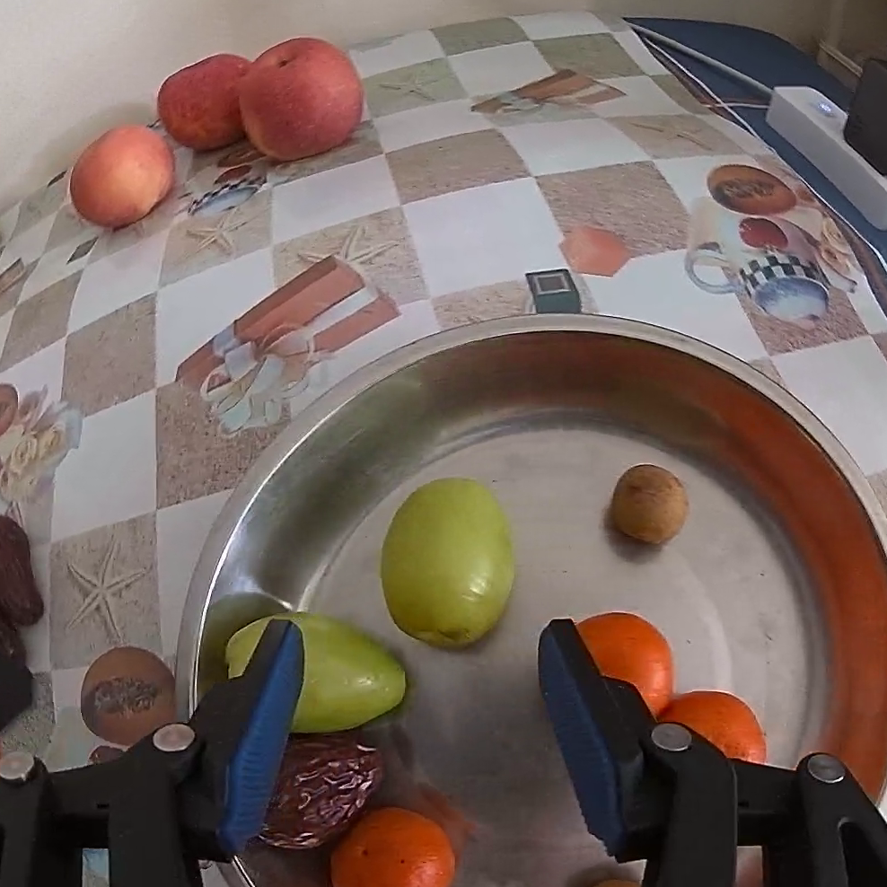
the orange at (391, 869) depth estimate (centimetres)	12
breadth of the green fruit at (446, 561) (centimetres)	4
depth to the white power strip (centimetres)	21
